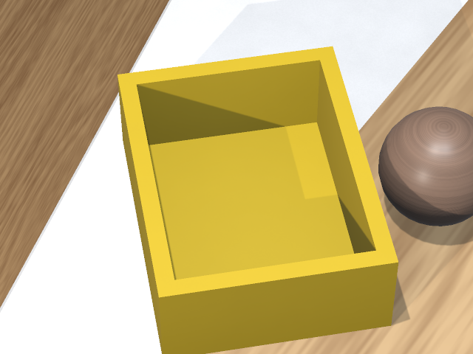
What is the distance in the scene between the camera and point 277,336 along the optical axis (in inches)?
28.97

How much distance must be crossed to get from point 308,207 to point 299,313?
7.5 centimetres

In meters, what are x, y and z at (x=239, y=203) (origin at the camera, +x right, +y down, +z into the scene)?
(0.001, 0.013, 0.787)

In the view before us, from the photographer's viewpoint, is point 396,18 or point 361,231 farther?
point 396,18

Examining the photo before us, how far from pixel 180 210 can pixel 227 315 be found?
8.3 centimetres

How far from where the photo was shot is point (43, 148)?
6.345ft

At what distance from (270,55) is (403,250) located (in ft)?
0.36

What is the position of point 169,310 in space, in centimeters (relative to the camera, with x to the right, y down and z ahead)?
(-2.8, 5.6, 70.7)

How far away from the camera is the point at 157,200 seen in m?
0.73

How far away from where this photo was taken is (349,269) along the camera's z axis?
2.321 ft

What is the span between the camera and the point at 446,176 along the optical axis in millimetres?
742

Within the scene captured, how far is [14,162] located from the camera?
6.301ft

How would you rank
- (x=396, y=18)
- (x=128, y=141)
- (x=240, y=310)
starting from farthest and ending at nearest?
1. (x=396, y=18)
2. (x=128, y=141)
3. (x=240, y=310)

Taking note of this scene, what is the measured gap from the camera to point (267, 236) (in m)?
0.77

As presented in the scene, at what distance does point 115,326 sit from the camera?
747 mm

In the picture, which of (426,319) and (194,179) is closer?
(426,319)

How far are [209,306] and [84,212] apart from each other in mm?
106
